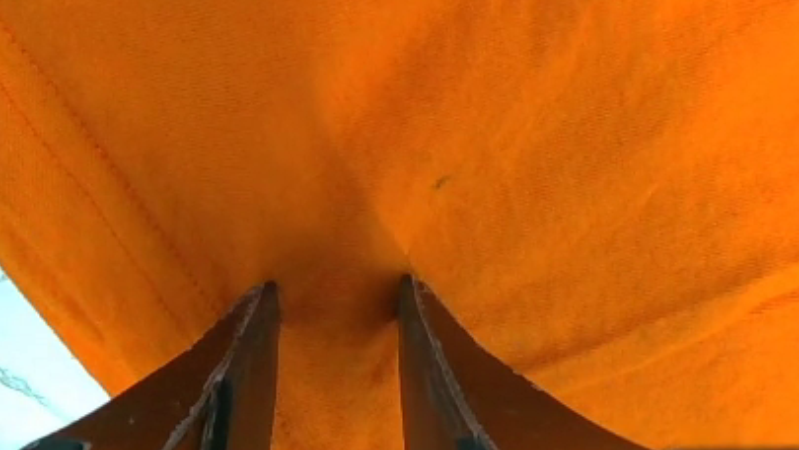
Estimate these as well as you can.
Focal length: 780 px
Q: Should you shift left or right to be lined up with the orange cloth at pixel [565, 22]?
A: Right.
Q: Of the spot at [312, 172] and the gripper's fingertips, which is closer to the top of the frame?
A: The spot at [312, 172].
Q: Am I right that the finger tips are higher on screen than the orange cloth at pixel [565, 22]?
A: No.
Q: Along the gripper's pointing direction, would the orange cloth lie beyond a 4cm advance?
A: No.
